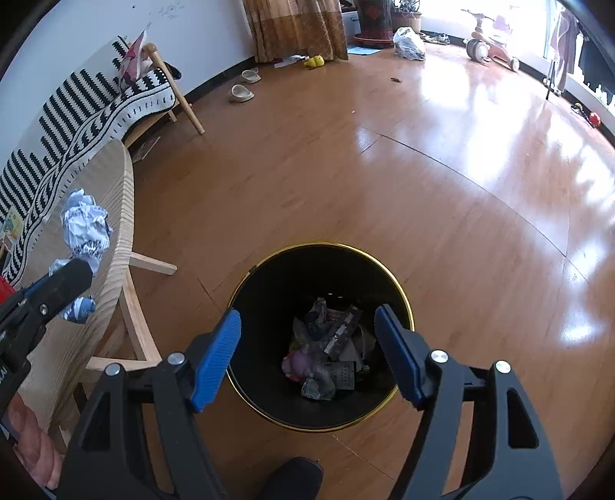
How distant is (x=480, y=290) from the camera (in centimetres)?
46.1

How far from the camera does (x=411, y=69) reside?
1.04 m

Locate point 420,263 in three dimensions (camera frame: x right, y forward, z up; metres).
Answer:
(0.271, 0.531, -0.028)

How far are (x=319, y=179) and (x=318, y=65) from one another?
1.13m

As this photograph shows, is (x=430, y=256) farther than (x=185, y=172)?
No

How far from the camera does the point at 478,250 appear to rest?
0.51 metres

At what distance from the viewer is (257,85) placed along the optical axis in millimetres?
1272

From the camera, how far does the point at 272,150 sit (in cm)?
84.9

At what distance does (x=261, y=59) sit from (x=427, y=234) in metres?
1.95

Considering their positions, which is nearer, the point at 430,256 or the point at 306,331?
the point at 306,331

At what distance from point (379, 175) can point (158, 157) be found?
1.26 meters

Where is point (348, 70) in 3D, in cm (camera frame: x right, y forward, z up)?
(24.8, 113.2, 112.7)

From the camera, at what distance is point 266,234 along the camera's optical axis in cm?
66.8

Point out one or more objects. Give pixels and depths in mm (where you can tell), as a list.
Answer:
- bin (323, 245): 316 mm
- black-and-white striped blanket (76, 114)
- table (115, 184): 200 mm

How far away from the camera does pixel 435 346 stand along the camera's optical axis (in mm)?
436

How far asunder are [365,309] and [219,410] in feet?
1.43

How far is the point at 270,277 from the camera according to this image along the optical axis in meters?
0.34

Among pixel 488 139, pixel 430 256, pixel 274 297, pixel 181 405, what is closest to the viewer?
pixel 181 405
